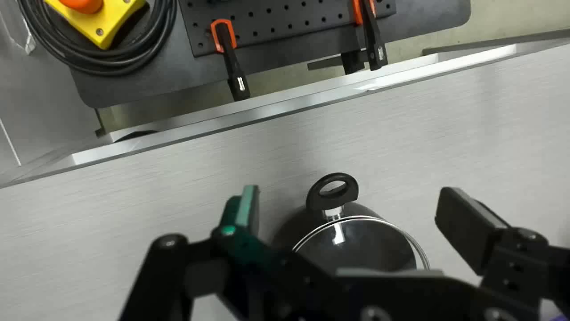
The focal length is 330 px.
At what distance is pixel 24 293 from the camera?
52.5 centimetres

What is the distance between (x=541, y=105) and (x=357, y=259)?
0.50 metres

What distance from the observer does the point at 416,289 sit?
91mm

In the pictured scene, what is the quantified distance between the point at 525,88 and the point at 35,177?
0.89 metres

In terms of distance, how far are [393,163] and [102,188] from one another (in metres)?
0.50

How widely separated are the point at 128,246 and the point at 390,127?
0.50 metres

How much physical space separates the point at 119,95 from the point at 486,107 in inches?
26.35

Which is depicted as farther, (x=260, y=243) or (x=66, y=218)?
(x=66, y=218)

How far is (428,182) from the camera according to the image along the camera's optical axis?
25.05 inches

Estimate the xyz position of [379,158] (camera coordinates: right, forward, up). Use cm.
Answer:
(17.4, 60.4, 0.6)

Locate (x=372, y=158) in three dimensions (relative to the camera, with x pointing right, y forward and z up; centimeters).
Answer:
(16.0, 60.2, 0.5)

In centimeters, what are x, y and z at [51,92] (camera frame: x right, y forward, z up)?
(-75.8, 106.1, 22.5)

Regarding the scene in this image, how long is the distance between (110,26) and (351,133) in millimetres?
419

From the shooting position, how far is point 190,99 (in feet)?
5.53

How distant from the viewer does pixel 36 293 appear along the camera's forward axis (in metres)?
0.53

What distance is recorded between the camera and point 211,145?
0.53 m

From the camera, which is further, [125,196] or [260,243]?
[125,196]

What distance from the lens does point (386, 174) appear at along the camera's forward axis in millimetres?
613

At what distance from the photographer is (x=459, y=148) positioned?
63.6 centimetres

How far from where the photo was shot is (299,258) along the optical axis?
9.5 cm

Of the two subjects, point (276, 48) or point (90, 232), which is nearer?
point (90, 232)
